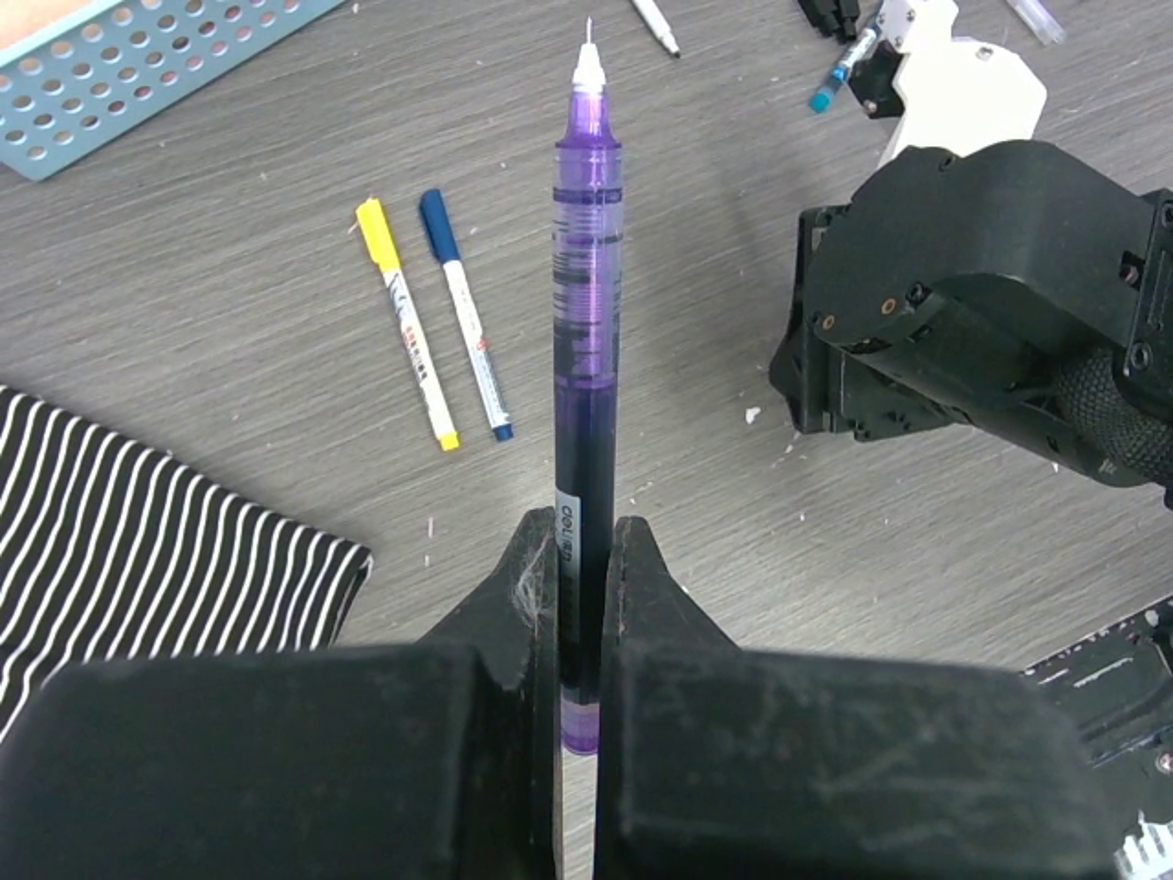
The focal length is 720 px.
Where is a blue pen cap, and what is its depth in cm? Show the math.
Pixel: (433, 211)
Edges: (427, 192), (447, 260)
Apparent span = √((447 − 427)² + (260 − 192)²) = 71 px
True span ≈ 3.9 cm
Distance from the camera = focal length × true span / apparent span = 720 × 3.9 / 71 = 39.5 cm
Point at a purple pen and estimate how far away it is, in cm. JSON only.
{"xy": [589, 169], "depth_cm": 9.3}
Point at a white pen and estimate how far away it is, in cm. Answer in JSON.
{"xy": [657, 32], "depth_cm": 41.5}
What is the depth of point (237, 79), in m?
0.391
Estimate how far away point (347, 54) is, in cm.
39.9
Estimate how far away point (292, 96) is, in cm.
39.3
